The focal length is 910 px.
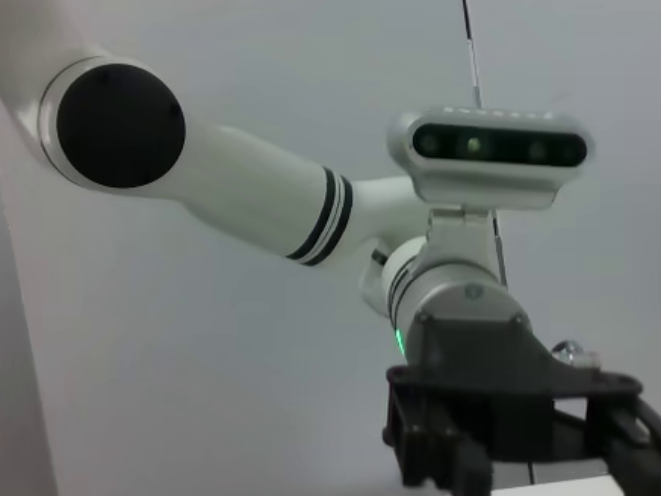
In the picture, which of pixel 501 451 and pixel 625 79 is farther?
pixel 625 79

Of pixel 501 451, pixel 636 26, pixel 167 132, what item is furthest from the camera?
pixel 636 26

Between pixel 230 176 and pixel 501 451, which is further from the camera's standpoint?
pixel 230 176

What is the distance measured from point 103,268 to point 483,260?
1.273ft

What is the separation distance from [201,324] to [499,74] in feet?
1.012

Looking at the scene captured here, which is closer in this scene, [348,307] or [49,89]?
[49,89]

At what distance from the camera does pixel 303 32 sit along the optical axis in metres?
0.719

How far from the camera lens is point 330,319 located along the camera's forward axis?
0.734 metres

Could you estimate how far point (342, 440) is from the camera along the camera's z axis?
29.21 inches

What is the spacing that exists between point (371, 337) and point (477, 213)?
0.310 meters

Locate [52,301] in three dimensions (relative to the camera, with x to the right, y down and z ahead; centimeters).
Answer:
(-21.8, 4.2, 74.2)

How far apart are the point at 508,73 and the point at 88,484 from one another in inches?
18.40

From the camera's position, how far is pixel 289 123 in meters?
0.725

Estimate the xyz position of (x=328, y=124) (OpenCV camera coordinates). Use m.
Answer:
(-0.001, -0.098, 0.724)

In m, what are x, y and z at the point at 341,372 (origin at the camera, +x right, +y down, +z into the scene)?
(0.009, 0.100, 0.738)

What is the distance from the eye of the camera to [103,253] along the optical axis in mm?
736

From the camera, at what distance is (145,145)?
1.387ft

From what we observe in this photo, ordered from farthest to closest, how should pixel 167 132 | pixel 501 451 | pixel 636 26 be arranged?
pixel 636 26 > pixel 167 132 > pixel 501 451

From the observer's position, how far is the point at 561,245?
72.4 centimetres

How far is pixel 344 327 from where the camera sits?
28.92 inches

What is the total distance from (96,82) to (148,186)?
5.4 cm

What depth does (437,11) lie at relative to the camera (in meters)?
0.714

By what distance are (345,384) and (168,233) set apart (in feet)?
0.607
